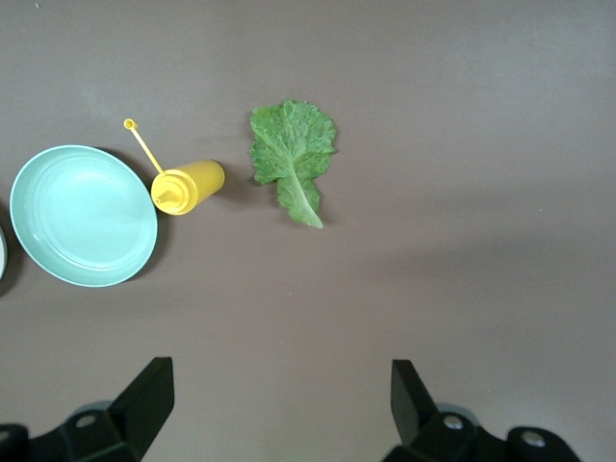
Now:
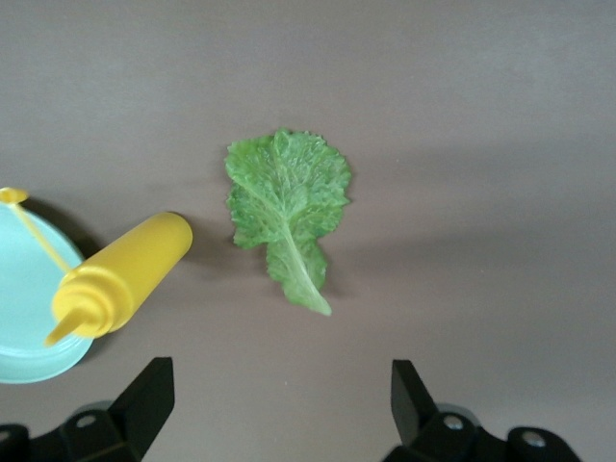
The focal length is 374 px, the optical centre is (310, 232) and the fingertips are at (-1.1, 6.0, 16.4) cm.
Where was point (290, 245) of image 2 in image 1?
[294, 179]
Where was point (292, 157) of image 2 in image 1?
[295, 118]
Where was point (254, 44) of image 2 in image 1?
[270, 42]
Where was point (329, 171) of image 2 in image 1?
[321, 129]
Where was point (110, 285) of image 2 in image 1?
[186, 181]
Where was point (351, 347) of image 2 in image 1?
[339, 263]
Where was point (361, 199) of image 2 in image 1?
[344, 150]
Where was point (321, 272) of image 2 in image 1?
[316, 201]
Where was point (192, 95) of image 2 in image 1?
[227, 77]
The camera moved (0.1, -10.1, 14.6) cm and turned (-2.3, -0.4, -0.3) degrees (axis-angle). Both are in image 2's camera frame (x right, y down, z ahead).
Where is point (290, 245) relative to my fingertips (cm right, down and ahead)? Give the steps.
Match in image 1: (294, 179)
Lens distortion: small
With the camera's turn undone = (294, 179) rotated by (2.3, 0.4, 0.3) degrees = (297, 164)
Parallax in y = 164 − 245 = -81 px
Pixels from centre = 164 − 232 = -68 px
Depth = (focal length × move down − pixels from centre × move ahead) / parallax = (374 × (-10.1) − (-68) × 14.6) / (-81) = (-3777.4 − (-992.8)) / (-81) = -2784.6 / (-81) = 34.4 cm
Right of the camera = (x − centre x) × depth / focal length = (290 − 310) × 34.4 / 374 = -1.8 cm
Down from the camera = (y − centre y) × depth / focal length = (245 − 232) × 34.4 / 374 = 1.2 cm
From the fingertips = (right, down, depth) − fingertips = (-1.8, 1.2, 34.4) − (-1.1, 6.0, 16.4) = (-0.7, -4.8, 18.0) cm
Between the fingers? no
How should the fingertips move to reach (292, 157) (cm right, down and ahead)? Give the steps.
Match in image 1: (295, 118)
Lens distortion: small
With the camera's turn undone = (295, 118) rotated by (2.3, 0.4, 0.3) degrees = (298, 101)
Parallax in y = 101 − 157 = -56 px
Pixels from centre = 101 − 232 = -131 px
Depth = (focal length × move down − pixels from centre × move ahead) / parallax = (374 × (-10.1) − (-131) × 14.6) / (-56) = (-3777.4 − (-1912.6)) / (-56) = -1864.8 / (-56) = 33.3 cm
Right of the camera = (x − centre x) × depth / focal length = (292 − 310) × 33.3 / 374 = -1.6 cm
Down from the camera = (y − centre y) × depth / focal length = (157 − 232) × 33.3 / 374 = -6.7 cm
From the fingertips = (right, down, depth) − fingertips = (-1.6, -6.7, 33.3) − (-1.1, 6.0, 16.4) = (-0.5, -12.7, 16.9) cm
Between the fingers? no
